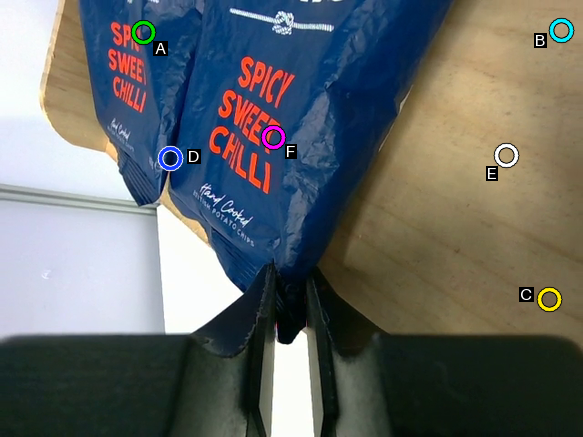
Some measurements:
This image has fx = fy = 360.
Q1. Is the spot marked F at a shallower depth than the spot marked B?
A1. Nope.

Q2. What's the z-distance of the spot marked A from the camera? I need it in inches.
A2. 7.8

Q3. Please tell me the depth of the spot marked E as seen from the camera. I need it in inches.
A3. 4.3

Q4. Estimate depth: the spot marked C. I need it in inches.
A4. 3.9

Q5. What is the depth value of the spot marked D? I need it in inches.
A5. 8.1

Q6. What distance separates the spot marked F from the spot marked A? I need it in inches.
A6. 4.7

